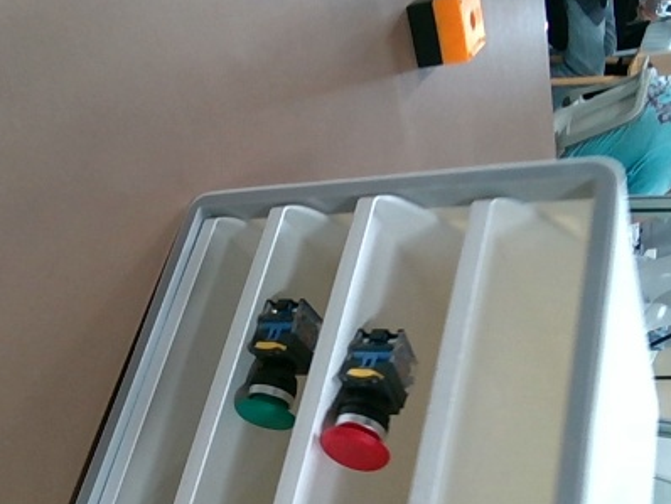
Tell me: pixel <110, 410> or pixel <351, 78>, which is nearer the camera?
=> Comparing pixel <110, 410> with pixel <351, 78>, the nearer to the camera is pixel <110, 410>.
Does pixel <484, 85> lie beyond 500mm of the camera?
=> Yes
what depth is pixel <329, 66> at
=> The camera's distance to pixel <329, 66> comes out to 666mm.
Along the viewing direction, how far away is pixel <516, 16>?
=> From the lens, pixel <516, 16> is about 1258mm away.
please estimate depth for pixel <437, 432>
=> The depth of pixel <437, 432> is 321mm.
